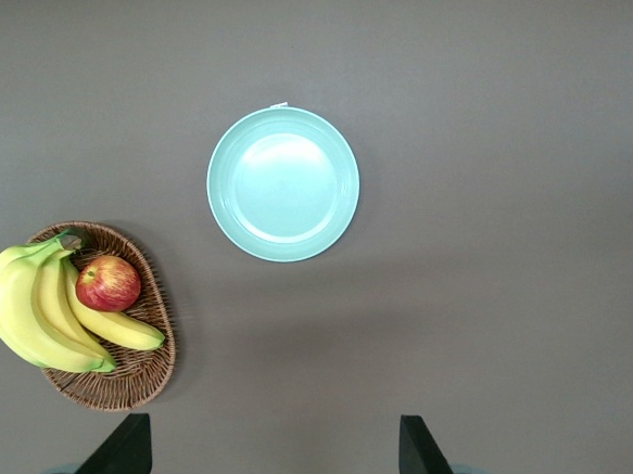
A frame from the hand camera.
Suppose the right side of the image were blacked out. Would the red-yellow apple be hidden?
No
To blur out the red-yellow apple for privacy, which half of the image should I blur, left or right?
Left
